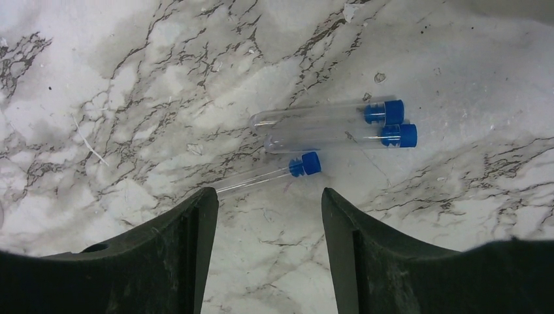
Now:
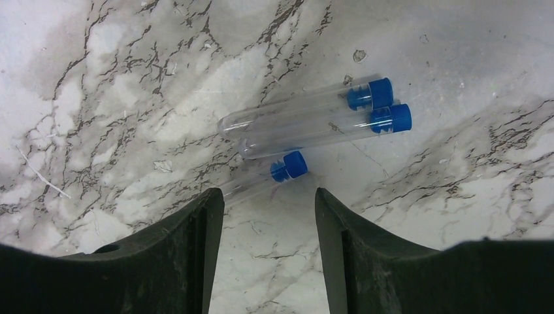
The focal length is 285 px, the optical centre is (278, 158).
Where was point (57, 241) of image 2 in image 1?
[89, 202]
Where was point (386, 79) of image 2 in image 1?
[400, 101]
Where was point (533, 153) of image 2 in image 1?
[521, 183]
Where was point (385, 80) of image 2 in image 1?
[399, 102]
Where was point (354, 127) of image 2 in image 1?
[366, 138]
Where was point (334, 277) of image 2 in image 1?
on the gripper
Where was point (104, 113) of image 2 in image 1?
[152, 96]
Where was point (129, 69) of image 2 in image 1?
[181, 62]
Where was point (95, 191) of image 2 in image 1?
[131, 163]
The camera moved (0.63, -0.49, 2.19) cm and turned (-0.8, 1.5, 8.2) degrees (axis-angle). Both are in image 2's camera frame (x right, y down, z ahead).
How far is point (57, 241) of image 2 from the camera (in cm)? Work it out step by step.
In image 1: (89, 202)
Lens distortion: small
With the camera's turn undone = (89, 202) rotated by (0.8, -1.5, -8.2) degrees = (87, 226)
Disparity in x = 87 - 57 = 30 px
Pixels from centre = 87 - 278 = -191 px
Depth = (focal length * move right - pixels from centre * move ahead) / disparity = (285 * 0.63 - (-191) * 2.19) / 30 = (179.55 - (-418.29)) / 30 = 597.84 / 30 = 19.9 cm
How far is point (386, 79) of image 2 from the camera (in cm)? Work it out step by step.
In image 1: (400, 101)
Lens distortion: small
With the camera's turn undone = (400, 101) rotated by (0.8, -1.5, -8.2) degrees = (382, 81)
Disparity in x = 382 - 386 = -4 px, too small to triangulate
Depth: about 12.5 cm
